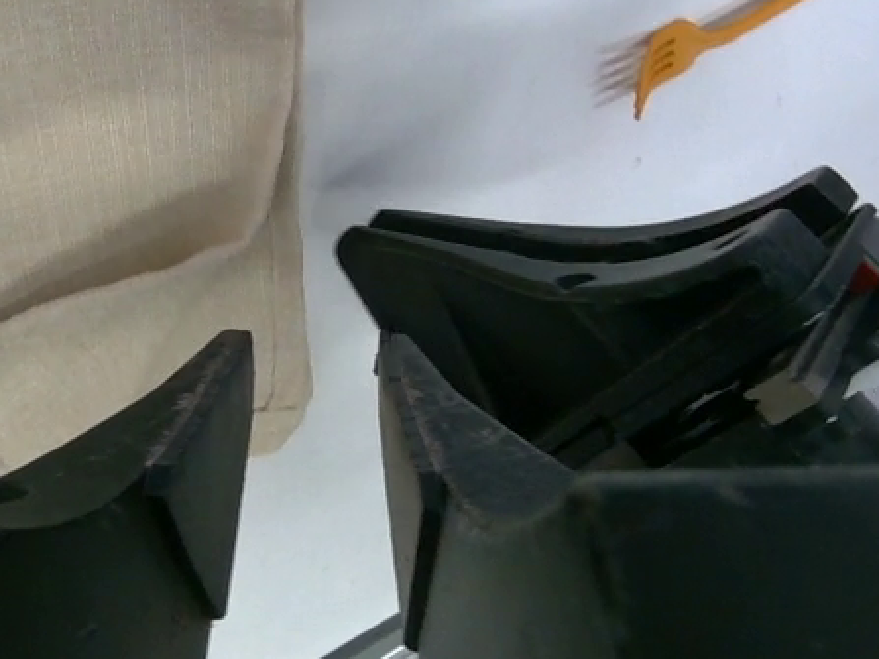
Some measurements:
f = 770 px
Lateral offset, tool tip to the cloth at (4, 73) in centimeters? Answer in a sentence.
Centering the tool tip on the cloth at (4, 73) calls for a sideways translation of 7.2 cm to the left.
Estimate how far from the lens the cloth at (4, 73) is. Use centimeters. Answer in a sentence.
In this image, the depth of the cloth at (4, 73) is roughly 17.5 cm.
